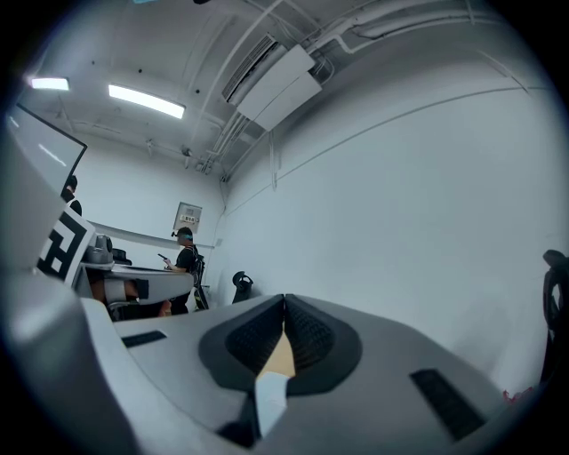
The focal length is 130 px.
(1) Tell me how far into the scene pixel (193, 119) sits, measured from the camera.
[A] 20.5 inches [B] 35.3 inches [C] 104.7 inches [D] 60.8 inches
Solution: D
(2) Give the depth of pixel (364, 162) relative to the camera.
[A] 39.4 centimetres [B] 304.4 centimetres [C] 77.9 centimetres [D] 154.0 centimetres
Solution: C
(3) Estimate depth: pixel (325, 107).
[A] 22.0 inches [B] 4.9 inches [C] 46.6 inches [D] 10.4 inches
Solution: C
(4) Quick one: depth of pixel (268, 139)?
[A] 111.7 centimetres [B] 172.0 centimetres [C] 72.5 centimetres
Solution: B
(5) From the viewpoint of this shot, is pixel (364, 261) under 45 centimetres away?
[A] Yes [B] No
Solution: B
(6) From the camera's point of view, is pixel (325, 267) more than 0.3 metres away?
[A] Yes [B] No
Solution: A
